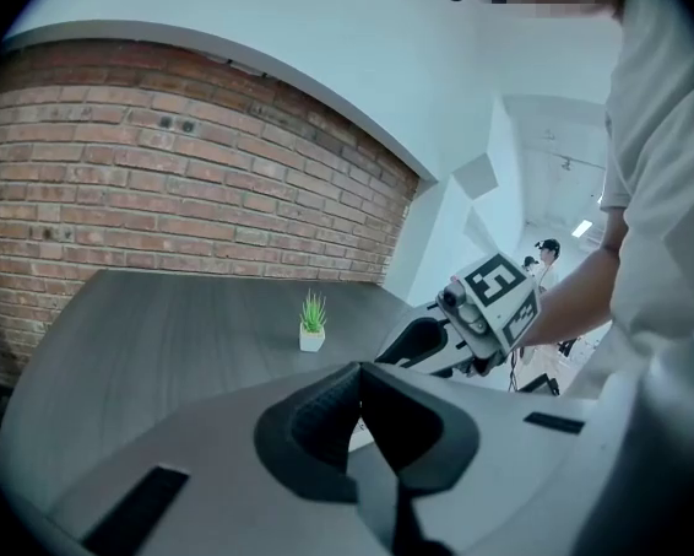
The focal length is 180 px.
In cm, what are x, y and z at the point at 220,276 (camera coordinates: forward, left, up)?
(57.1, 43.4, 0.1)

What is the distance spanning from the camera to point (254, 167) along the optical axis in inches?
19.89

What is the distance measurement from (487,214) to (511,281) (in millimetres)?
1864

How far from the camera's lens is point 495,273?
6.44 inches

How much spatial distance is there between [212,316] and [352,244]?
2.112 feet

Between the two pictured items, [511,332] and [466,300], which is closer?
[511,332]

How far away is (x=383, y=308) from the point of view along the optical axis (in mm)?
749

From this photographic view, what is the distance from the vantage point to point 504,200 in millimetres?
1708

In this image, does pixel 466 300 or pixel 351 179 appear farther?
pixel 351 179

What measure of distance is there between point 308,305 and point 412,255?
767 mm

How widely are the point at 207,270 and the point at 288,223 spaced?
326 millimetres

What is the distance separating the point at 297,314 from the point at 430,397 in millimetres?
491

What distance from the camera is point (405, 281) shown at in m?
1.020

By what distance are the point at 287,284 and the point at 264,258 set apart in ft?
0.425

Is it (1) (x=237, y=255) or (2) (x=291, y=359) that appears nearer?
(2) (x=291, y=359)

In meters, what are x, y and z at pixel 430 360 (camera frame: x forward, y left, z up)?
(0.180, -0.089, -0.089)

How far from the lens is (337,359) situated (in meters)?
0.400

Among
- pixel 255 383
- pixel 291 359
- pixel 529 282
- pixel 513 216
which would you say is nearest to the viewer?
pixel 529 282

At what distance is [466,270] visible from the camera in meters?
0.194

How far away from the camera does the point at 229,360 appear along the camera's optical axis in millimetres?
298

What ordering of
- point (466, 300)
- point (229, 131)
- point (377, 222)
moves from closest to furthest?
1. point (466, 300)
2. point (229, 131)
3. point (377, 222)

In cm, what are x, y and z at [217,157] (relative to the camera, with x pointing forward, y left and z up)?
(43.0, 39.0, 35.3)

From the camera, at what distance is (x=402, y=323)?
23.1cm
